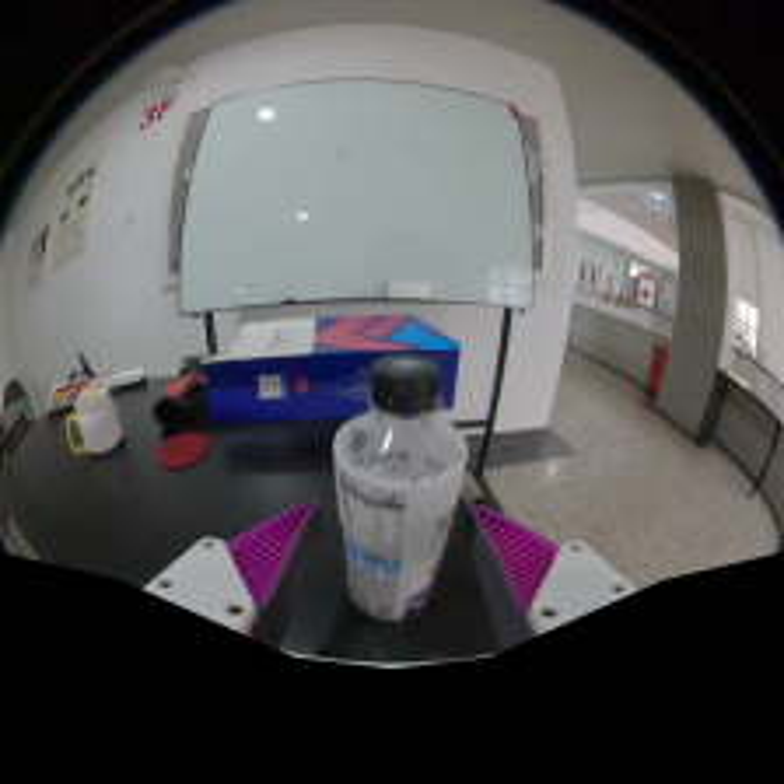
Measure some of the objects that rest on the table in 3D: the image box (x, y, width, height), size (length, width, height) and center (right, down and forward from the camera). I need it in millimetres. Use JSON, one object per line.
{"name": "clear plastic bottle", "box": [332, 354, 137, 266], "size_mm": [61, 35, 191], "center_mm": [1, 81, 160]}

